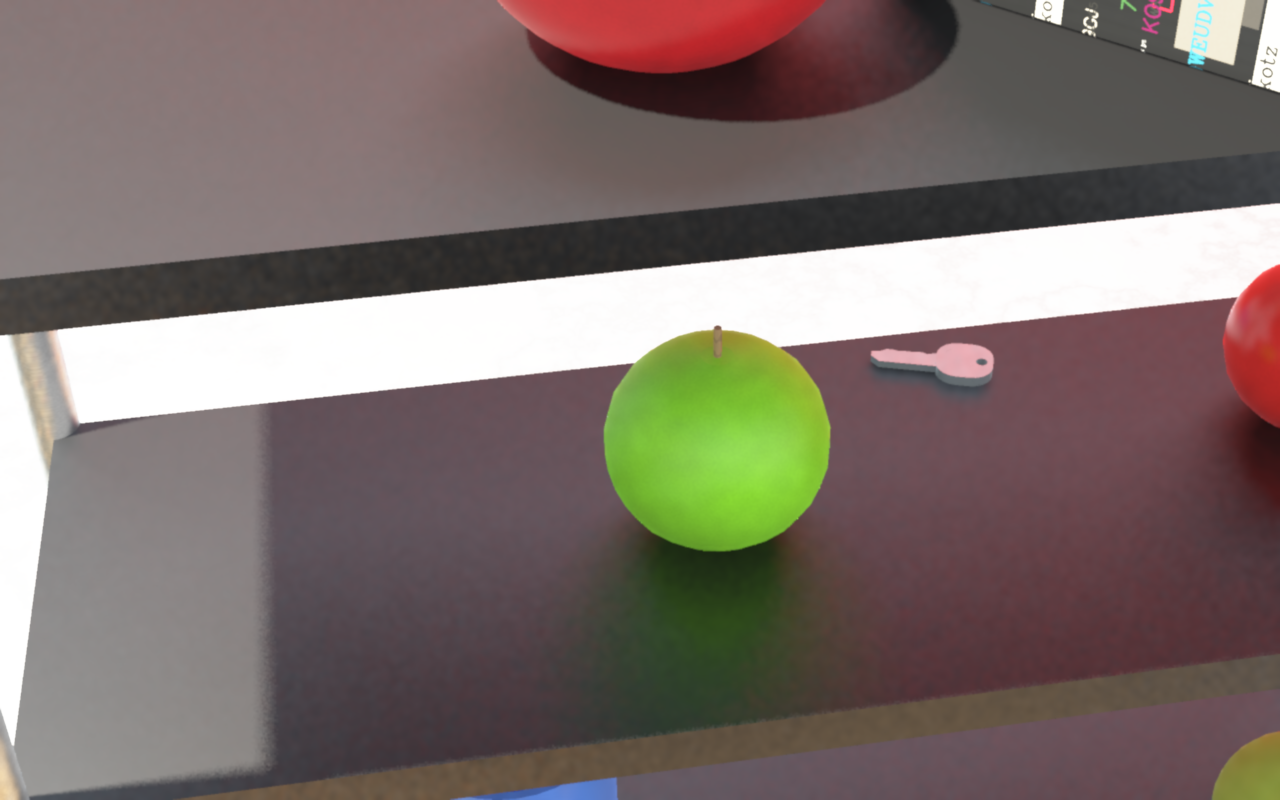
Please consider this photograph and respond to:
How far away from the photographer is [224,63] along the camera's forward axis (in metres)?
0.498

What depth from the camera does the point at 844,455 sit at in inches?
25.05

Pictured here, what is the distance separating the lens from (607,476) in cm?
63.0

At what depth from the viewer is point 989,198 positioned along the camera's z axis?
1.471 feet

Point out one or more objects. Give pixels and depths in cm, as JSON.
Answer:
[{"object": "key", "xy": [943, 363], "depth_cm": 67.0}]

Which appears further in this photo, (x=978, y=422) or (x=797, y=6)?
(x=978, y=422)

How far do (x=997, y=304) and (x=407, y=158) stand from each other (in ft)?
6.532

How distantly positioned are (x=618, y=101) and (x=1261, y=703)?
0.438 meters

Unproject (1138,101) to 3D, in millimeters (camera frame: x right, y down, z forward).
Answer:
(122, -73, 473)

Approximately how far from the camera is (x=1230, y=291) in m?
2.399

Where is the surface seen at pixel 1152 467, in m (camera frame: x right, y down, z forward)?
(0.166, 0.022, 0.628)

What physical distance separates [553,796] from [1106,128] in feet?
0.952

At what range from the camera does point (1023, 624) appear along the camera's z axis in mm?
572

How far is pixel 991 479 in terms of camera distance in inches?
24.61

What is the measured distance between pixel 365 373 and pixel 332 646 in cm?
174.4

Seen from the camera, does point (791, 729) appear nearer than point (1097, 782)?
Yes

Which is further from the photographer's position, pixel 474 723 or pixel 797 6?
pixel 474 723

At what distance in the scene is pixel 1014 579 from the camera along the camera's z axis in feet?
1.927
